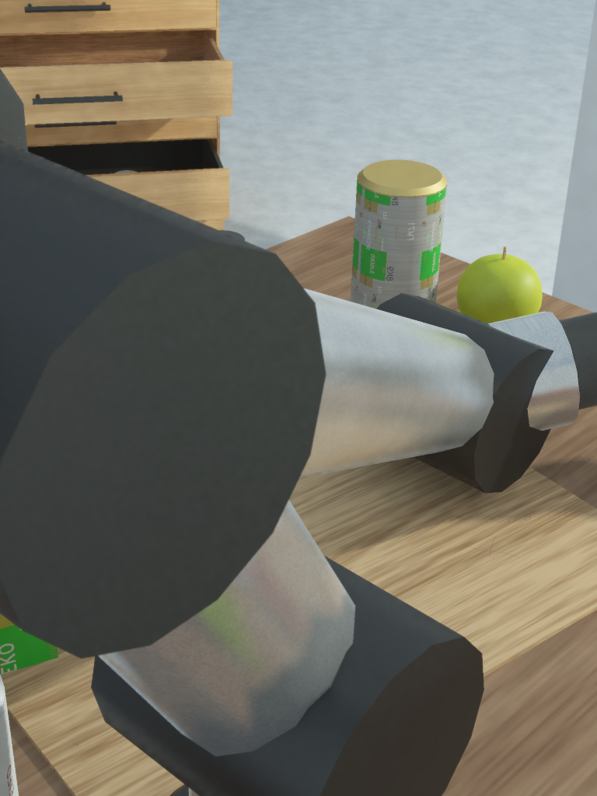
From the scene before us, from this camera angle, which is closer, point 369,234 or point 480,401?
point 480,401

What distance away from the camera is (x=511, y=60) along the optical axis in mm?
3938

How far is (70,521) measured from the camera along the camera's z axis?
0.24 m

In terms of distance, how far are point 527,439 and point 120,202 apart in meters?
0.54

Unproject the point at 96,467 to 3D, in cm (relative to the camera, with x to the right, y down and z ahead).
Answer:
(-4.0, 1.4, 24.4)

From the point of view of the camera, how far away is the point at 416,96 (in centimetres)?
359.3

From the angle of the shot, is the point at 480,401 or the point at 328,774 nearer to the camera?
the point at 328,774

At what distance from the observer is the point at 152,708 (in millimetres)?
419

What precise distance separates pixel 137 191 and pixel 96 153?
1.036 ft

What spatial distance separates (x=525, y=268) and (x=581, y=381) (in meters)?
0.20

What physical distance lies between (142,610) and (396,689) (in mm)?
138

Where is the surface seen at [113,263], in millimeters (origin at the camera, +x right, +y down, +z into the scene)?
(-35, -26, 235)

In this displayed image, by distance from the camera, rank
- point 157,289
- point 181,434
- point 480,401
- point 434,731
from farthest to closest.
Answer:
point 480,401 → point 434,731 → point 181,434 → point 157,289

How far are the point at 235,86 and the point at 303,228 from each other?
1.03 m

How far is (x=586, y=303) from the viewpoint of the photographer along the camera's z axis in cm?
223.9

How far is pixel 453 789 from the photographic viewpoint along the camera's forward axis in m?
0.58

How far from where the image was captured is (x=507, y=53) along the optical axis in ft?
13.14

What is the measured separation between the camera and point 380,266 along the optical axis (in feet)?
3.00

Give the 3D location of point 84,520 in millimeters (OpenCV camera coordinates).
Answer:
(-43, 24, 247)

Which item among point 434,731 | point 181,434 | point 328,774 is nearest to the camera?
point 181,434

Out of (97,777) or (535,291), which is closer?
(97,777)

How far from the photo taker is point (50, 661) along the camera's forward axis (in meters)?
0.64
